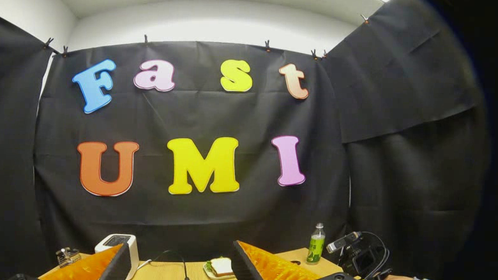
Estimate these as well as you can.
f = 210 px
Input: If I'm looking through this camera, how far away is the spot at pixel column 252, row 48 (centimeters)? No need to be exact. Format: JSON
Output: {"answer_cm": 125}
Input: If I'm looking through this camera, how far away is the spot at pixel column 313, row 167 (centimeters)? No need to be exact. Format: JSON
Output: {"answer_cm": 107}
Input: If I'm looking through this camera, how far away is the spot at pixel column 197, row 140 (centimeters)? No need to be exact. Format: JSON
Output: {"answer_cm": 96}
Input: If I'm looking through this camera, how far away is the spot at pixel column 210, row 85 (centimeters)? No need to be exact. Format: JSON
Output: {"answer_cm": 107}
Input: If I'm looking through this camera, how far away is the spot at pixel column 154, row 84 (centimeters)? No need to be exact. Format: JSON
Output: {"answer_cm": 97}
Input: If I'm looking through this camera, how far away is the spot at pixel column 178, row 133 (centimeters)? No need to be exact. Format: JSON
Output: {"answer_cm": 94}
